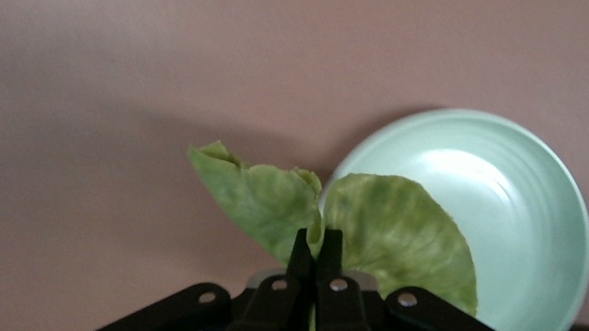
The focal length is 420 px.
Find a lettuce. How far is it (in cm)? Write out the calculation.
Pixel: (402, 239)
Endpoints: (216, 200), (469, 252)
Size in pixels = sqrt((469 - 216)^2 + (252 - 200)^2) = 258 px
Actual size: about 10.9 cm
Depth = focal length * actual size / size in pixels = 420 * 10.9 / 258 = 17.7 cm
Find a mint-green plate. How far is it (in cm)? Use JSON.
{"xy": [514, 201], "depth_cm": 30.2}
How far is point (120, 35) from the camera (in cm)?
28.0
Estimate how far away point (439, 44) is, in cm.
30.0
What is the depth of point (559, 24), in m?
0.308
